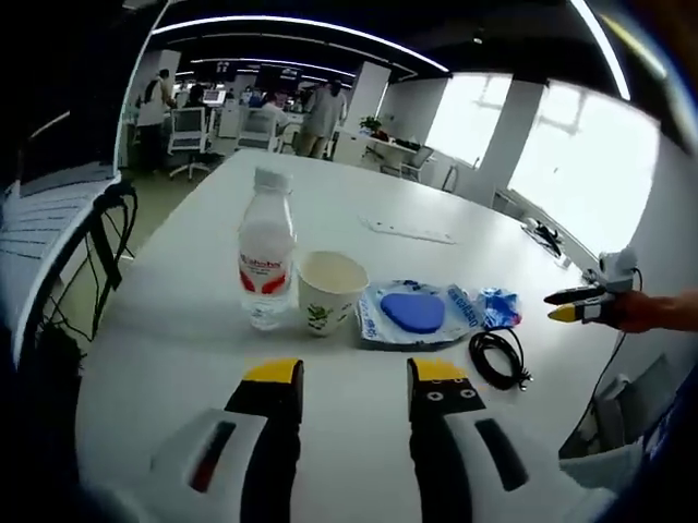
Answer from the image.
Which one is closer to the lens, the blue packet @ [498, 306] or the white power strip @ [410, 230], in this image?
the blue packet
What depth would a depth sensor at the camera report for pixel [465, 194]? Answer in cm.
approximately 314 centimeters
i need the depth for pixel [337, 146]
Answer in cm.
approximately 295 centimeters
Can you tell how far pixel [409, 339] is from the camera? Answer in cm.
approximately 28 centimeters
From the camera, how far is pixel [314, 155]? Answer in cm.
approximately 267 centimeters
